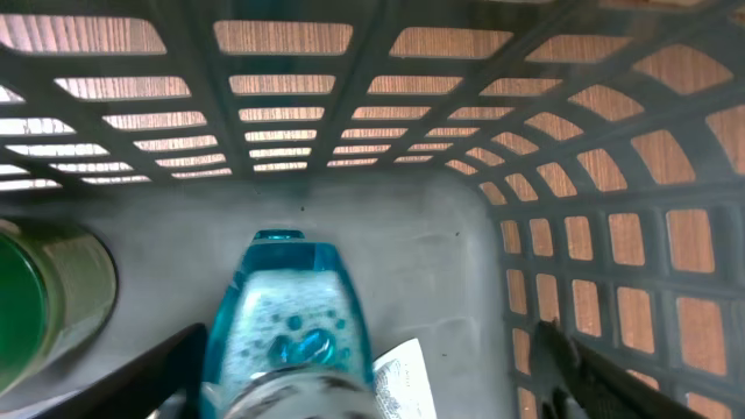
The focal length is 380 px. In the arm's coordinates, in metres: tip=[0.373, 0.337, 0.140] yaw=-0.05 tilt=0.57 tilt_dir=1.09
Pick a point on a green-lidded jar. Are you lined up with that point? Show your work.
Green-lidded jar: at (58, 274)
Spot straight below the gripper: (315, 281)
Gap right in the picture ≈ -0.100 m
Gap up in the picture ≈ 0.012 m
Picture right, in the arm's axes = (cos(yaw), sin(yaw)) = (cos(-0.05), sin(-0.05)) = (0.999, -0.050)
Picture up, in the arm's axes = (-sin(yaw), cos(yaw)) = (0.050, 0.999)
Move = gap right * picture right + gap up * picture up = -0.100 * (0.999, -0.050) + 0.012 * (0.050, 0.999) = (-0.099, 0.017) m
New position = tip + move = (0.373, 0.337) + (-0.099, 0.017) = (0.274, 0.354) m
Length of the move = sqrt((-0.099)^2 + 0.017^2) = 0.100 m
Lined up (within 0.02 m)? 0.100 >= 0.02, so no
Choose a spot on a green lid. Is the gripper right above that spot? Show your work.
Green lid: at (21, 285)
Spot straight below the gripper: (315, 281)
Gap right in the picture ≈ -0.101 m
Gap up in the picture ≈ 0.011 m
Picture right, in the arm's axes = (cos(yaw), sin(yaw)) = (cos(-0.05), sin(-0.05)) = (0.999, -0.050)
Picture up, in the arm's axes = (-sin(yaw), cos(yaw)) = (0.050, 0.999)
Move = gap right * picture right + gap up * picture up = -0.101 * (0.999, -0.050) + 0.011 * (0.050, 0.999) = (-0.100, 0.016) m
New position = tip + move = (0.373, 0.337) + (-0.100, 0.016) = (0.273, 0.353) m
Length of the move = sqrt((-0.100)^2 + 0.016^2) = 0.101 m
Lined up (within 0.02 m)? 0.101 >= 0.02, so no
